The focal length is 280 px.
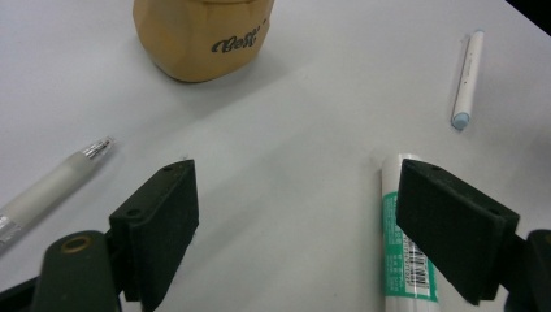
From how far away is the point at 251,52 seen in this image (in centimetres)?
18.7

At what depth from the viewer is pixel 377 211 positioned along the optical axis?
0.18 m

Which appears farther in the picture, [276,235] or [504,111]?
[504,111]

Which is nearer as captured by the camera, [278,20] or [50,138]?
[50,138]

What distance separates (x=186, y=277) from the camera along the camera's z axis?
0.441ft

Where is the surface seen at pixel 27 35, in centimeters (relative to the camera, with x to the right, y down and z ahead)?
(-14.9, -7.2, 16.9)

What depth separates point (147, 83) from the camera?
17.6 centimetres

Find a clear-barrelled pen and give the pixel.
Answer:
(47, 189)

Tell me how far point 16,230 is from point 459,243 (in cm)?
17.1

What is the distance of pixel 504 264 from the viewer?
6.8 centimetres

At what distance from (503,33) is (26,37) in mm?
463

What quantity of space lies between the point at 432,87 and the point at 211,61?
0.20 meters

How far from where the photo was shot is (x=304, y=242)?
158 mm

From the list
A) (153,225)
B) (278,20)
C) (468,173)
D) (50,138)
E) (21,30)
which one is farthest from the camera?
(278,20)

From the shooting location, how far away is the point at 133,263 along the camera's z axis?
6.4 cm

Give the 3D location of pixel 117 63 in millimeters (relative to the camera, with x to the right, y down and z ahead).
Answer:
(-100, -59, 177)

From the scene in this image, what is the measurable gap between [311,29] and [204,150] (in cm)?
15.0

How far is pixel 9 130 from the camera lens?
0.14 meters
